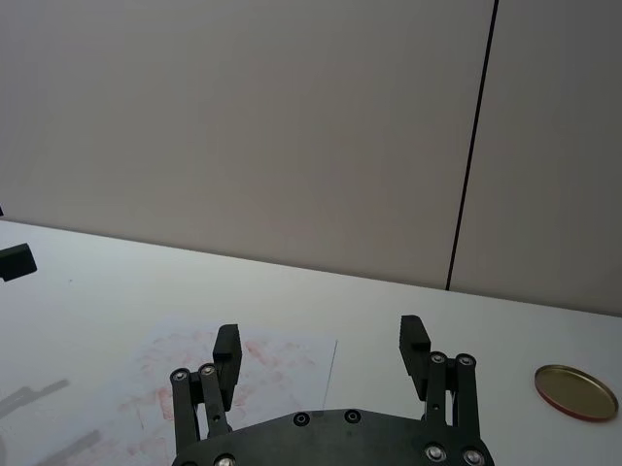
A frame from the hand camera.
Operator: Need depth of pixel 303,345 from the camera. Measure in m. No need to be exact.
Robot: The camera is 0.43 meters from pixel 303,345.
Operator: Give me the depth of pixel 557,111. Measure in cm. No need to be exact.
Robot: Maybe 42 centimeters.
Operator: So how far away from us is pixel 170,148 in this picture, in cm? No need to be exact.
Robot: About 57 centimeters.
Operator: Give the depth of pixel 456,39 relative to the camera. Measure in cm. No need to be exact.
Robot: About 42 centimeters from the camera.
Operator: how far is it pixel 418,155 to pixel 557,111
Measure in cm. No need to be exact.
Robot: ~16 centimeters
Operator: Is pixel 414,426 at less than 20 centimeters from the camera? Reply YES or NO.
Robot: YES.
